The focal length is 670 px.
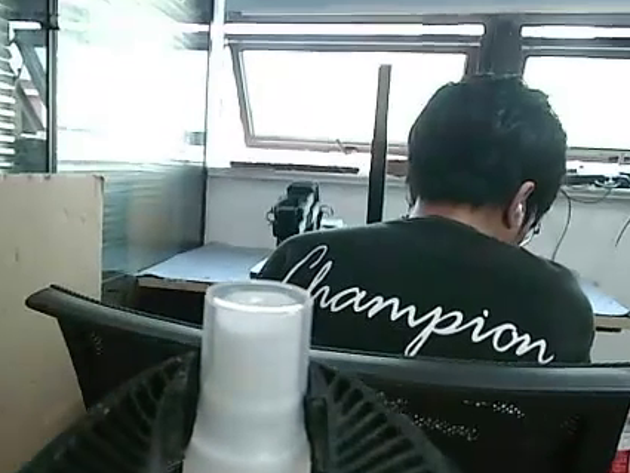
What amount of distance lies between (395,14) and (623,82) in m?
0.700

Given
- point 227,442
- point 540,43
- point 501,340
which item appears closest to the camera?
point 227,442

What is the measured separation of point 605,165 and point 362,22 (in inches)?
33.60

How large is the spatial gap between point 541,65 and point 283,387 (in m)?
2.156

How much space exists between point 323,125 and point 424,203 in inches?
55.59

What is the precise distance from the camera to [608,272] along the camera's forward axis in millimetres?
2111

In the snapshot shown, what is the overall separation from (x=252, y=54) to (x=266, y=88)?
0.384 feet

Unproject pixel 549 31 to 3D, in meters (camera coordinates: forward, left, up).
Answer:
(2.050, -0.681, 0.595)

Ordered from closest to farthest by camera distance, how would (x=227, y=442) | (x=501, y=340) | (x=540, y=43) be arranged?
(x=227, y=442) → (x=501, y=340) → (x=540, y=43)

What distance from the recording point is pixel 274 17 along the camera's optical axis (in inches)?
85.11

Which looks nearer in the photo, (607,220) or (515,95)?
(515,95)

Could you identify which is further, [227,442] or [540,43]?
[540,43]

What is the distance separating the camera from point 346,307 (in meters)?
0.714

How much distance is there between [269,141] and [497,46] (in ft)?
2.496

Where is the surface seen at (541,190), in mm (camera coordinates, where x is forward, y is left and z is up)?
(851, -278, 56)

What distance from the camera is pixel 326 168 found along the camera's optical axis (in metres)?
2.227

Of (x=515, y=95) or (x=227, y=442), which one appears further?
(x=515, y=95)

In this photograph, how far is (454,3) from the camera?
206.2 cm

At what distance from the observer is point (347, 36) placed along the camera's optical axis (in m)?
2.141

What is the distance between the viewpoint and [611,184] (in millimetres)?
2097

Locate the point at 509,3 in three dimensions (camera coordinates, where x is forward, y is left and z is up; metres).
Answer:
(2.037, -0.561, 0.675)

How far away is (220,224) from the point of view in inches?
89.61

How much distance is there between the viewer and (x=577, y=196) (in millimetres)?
2116
